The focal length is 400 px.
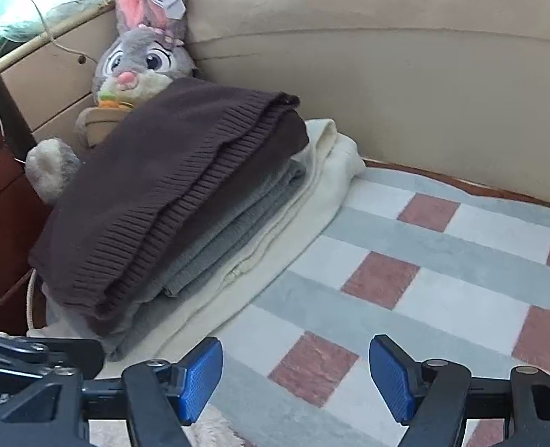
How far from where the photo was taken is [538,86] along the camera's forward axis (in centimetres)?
38.7

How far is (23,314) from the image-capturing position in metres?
0.599

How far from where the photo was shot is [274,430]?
0.355m

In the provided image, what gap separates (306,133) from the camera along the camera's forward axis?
52.2 cm

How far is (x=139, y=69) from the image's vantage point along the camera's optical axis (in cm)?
65.4

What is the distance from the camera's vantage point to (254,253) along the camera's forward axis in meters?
0.513

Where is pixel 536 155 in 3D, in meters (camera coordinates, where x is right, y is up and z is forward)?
(0.334, 0.093, 0.437)

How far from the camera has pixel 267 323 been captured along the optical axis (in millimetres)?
462

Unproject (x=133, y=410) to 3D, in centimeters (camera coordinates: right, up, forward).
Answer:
(-2.8, -3.6, 7.0)

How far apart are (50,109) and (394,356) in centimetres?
82.7

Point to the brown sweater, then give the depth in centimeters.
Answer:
(169,185), 44.2 centimeters

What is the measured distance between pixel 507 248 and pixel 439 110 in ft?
0.690

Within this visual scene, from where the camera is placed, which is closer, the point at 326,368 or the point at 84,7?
the point at 326,368

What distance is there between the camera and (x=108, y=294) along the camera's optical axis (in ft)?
1.274

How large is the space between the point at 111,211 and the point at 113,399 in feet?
1.282

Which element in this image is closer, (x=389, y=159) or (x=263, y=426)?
(x=263, y=426)

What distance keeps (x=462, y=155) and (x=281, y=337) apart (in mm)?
351
